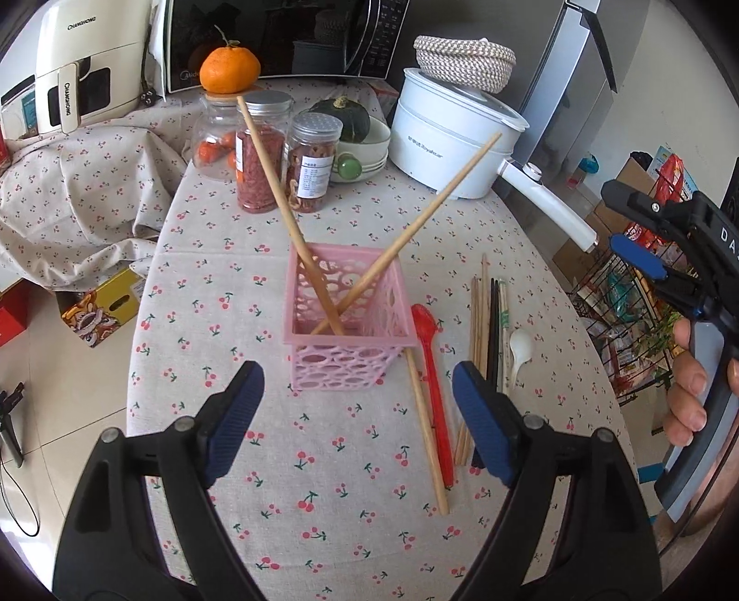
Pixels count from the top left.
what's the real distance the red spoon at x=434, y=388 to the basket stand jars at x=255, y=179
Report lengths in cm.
29.1 cm
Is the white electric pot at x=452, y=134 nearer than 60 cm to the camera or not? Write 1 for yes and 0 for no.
1
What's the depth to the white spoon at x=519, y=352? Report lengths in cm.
28.2 cm
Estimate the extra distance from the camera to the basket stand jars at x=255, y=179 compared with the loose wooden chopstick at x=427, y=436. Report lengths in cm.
7.5 cm
